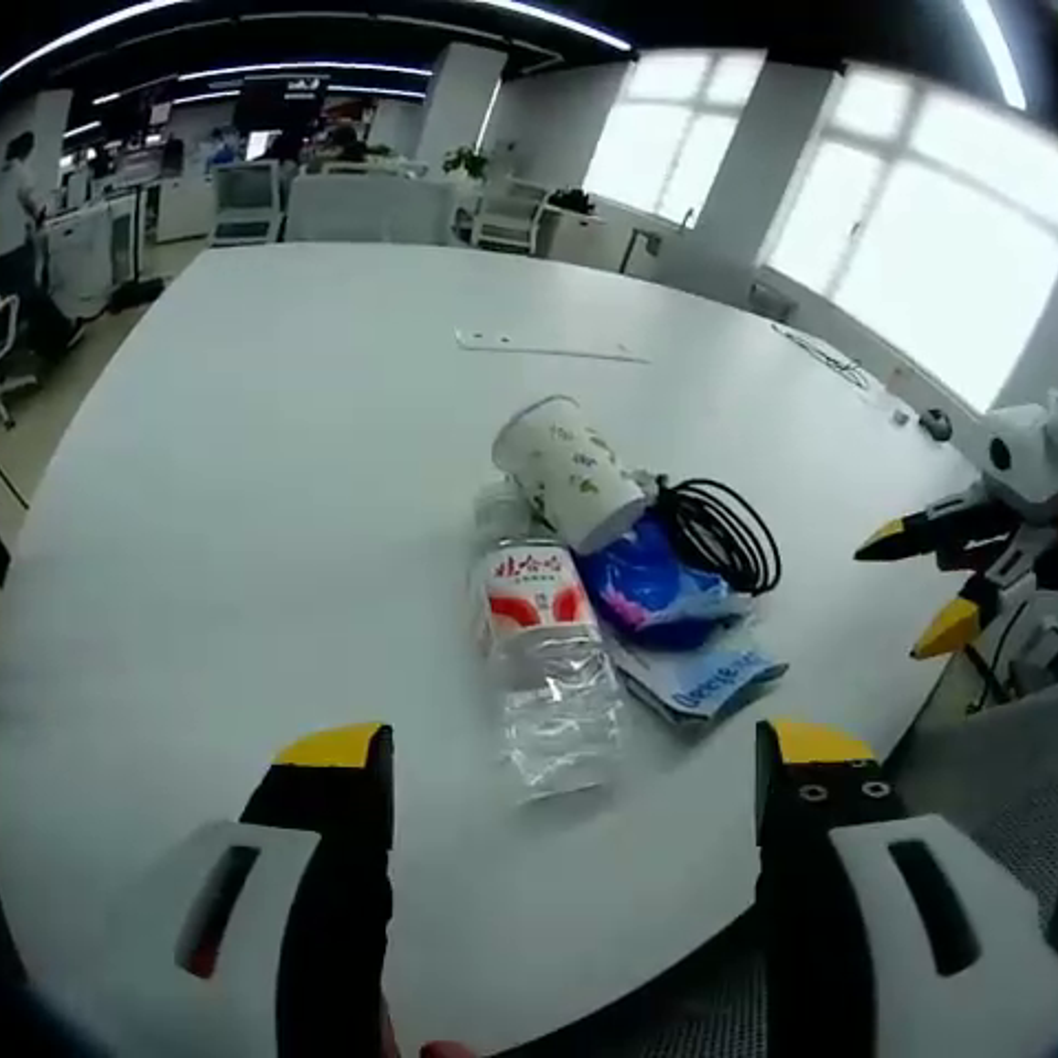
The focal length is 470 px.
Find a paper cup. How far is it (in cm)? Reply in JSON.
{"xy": [549, 450], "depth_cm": 26.0}
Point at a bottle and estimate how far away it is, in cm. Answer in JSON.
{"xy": [554, 684], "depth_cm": 18.8}
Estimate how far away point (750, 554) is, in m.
0.364
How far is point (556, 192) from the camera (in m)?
2.836
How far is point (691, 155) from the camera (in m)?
2.680
